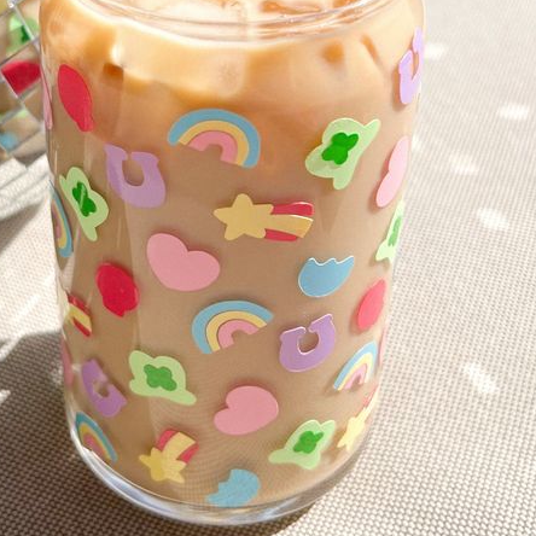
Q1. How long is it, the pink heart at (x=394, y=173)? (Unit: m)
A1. 0.014 m.

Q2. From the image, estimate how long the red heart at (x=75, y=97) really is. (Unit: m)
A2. 0.014 m.

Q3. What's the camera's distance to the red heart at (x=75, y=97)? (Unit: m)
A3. 0.321 m.

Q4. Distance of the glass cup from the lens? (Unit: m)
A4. 0.315 m.

